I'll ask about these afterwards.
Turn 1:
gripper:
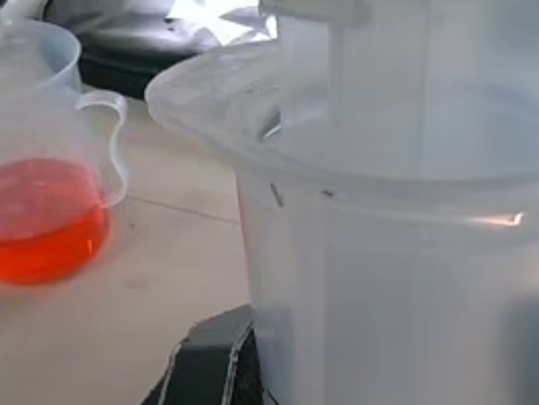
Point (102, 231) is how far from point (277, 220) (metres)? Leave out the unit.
0.266
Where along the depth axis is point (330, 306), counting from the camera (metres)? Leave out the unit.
0.073
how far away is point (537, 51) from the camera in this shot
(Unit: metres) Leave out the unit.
0.070
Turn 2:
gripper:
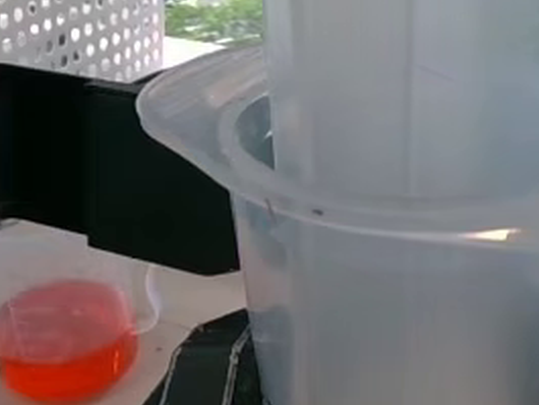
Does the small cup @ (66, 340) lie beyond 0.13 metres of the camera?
yes
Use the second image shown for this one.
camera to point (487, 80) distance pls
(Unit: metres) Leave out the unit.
0.063
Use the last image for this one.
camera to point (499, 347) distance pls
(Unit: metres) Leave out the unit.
0.069
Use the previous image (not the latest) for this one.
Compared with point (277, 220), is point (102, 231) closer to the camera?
no
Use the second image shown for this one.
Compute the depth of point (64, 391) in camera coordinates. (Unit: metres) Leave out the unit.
0.318
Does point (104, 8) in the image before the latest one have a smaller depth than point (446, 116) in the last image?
no
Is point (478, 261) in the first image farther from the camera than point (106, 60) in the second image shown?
no
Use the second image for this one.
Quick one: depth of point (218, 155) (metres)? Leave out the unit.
0.070
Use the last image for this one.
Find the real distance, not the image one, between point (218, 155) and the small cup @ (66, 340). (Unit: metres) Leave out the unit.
0.264
